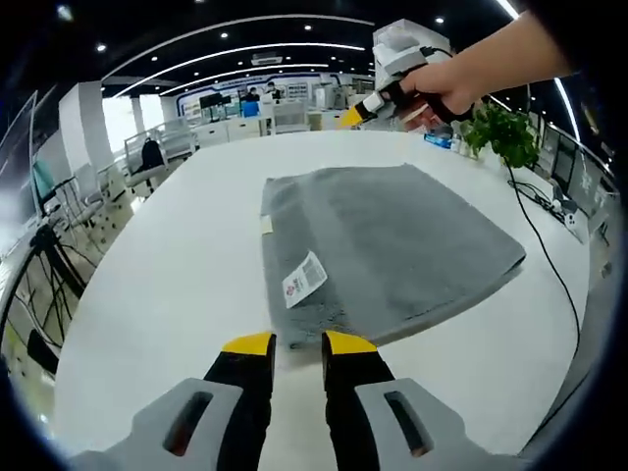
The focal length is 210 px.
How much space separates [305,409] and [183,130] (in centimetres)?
285.1

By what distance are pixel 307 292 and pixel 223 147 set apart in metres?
0.862

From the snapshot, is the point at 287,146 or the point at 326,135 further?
the point at 326,135

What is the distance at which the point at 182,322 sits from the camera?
159 millimetres

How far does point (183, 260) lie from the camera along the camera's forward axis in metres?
0.228

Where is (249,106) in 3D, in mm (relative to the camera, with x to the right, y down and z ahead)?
(-917, -2076, 2690)

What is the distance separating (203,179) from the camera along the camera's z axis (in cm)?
46.7

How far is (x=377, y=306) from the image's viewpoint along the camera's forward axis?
17.1 cm

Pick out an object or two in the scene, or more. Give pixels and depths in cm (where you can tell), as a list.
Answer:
- white label (304, 278): 17.5 cm
- grey towel (392, 245): 23.5 cm
- black cable (549, 261)
- white table (178, 255): 23.6 cm
- potted plant (502, 132)

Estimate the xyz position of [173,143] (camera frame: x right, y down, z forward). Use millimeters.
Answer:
(-1680, -1185, 1988)

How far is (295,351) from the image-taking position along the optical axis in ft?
0.468

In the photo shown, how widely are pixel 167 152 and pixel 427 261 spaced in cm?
280.6

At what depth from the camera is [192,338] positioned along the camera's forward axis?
0.147 metres

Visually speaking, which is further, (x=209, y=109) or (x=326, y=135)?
(x=209, y=109)

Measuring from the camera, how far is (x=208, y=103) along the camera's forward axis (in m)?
4.085

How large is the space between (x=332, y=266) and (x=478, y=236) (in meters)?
0.239

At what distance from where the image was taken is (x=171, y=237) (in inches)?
10.55
